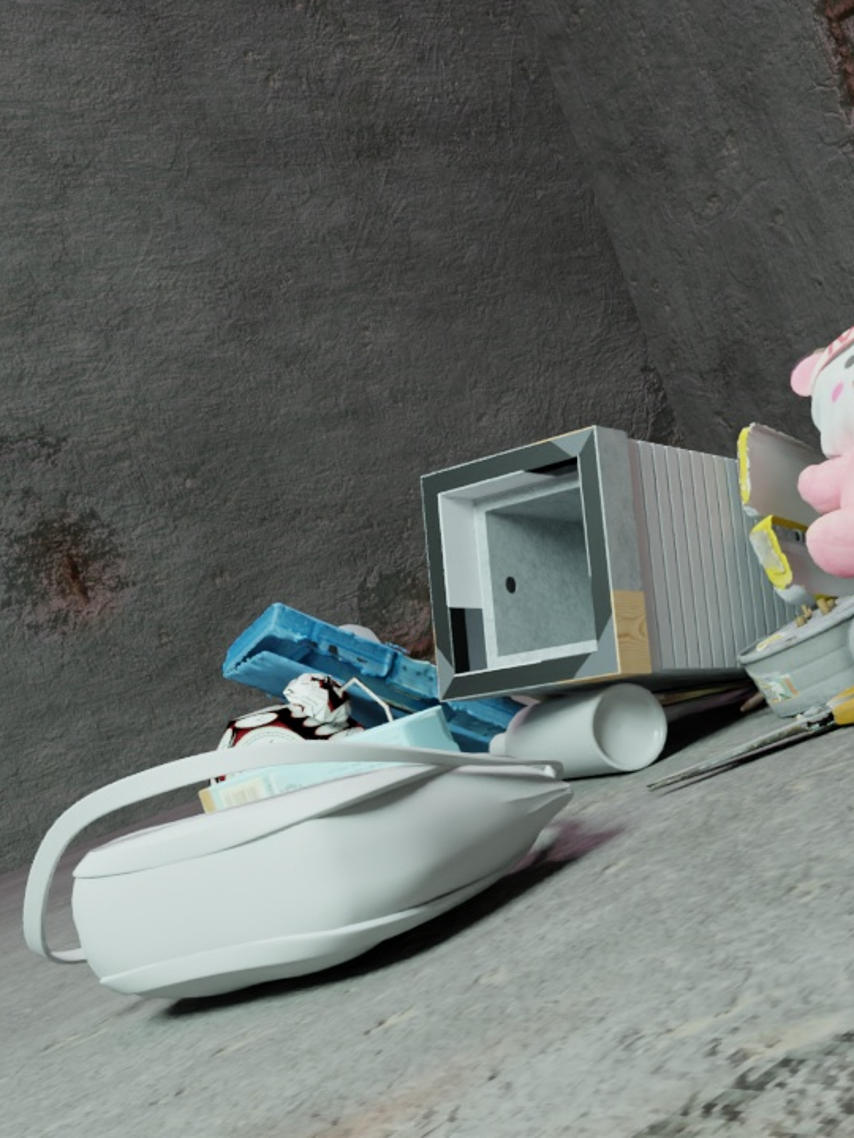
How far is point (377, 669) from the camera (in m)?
1.045
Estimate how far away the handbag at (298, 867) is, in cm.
65.9
